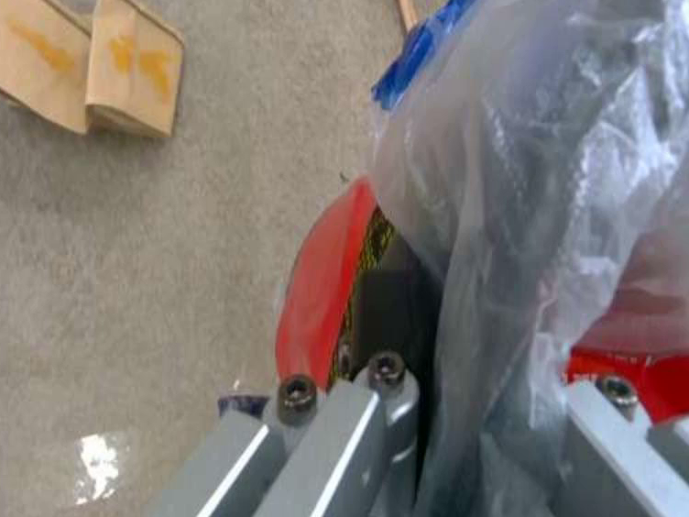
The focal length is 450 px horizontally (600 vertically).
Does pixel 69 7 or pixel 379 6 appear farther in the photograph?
pixel 379 6

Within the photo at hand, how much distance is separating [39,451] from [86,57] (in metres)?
0.254

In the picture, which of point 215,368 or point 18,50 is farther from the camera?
point 215,368

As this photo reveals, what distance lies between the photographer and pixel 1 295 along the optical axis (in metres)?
0.402

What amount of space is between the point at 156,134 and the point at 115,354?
0.509ft

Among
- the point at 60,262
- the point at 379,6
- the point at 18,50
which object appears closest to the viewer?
the point at 18,50

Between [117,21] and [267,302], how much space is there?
223 millimetres

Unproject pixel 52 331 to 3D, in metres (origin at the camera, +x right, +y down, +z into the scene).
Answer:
(-0.253, 0.048, 0.409)

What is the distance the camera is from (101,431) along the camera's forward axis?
0.411 meters

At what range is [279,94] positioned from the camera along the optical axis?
48.2 cm

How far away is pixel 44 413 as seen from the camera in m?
0.401

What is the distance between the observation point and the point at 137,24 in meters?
0.395

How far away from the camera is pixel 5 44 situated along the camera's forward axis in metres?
0.362

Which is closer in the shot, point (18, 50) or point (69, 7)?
point (18, 50)

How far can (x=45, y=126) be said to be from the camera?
423 mm

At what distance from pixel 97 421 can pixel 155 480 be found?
0.210 ft

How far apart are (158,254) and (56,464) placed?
15.7 centimetres

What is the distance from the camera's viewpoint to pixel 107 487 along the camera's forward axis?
16.04 inches

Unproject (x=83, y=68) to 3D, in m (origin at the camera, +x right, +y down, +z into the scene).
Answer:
(-0.218, -0.120, 0.394)

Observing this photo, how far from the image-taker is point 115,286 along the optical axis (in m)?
0.426

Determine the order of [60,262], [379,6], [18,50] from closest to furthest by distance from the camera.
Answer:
[18,50]
[60,262]
[379,6]

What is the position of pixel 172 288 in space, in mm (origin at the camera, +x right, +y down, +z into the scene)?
(-161, 21, 438)

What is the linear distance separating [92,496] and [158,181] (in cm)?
21.9
